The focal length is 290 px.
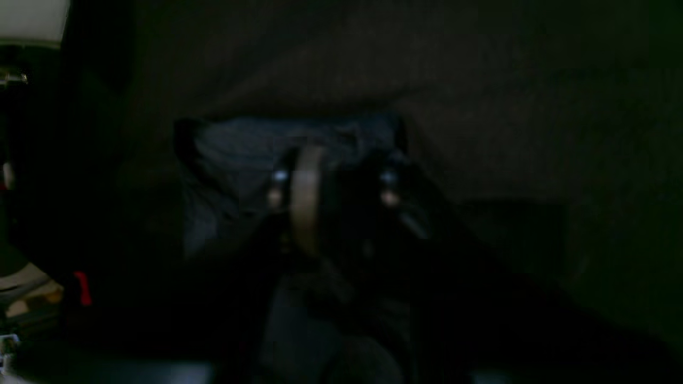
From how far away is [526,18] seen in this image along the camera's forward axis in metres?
0.130

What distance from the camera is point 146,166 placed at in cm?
32.8

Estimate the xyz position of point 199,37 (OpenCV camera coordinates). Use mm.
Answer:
(-124, -135, 254)

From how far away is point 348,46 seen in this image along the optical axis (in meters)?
0.178

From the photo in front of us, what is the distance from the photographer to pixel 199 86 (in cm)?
26.2

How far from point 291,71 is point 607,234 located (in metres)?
0.198

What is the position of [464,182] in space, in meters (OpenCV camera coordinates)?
(0.063, -0.005, 0.152)

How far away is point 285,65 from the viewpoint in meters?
0.206

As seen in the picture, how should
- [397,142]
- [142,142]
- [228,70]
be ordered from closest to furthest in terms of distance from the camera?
1. [397,142]
2. [228,70]
3. [142,142]

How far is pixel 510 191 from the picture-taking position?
141mm

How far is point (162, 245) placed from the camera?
329 mm

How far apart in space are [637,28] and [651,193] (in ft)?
0.214

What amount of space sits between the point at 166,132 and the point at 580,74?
1.084 ft

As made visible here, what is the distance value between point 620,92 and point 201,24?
289mm

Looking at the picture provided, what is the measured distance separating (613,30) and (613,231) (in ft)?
0.269

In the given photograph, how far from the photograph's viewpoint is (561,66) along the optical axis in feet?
0.412

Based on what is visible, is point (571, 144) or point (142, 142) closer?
point (571, 144)

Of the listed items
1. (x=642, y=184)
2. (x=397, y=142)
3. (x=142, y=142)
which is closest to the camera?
(x=642, y=184)

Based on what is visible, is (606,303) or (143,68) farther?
(143,68)

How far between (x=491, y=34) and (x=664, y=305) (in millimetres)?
137

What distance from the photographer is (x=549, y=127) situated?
0.428 feet

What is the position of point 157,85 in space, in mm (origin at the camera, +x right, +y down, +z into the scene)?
(-189, -110, 298)

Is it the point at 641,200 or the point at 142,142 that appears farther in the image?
the point at 142,142
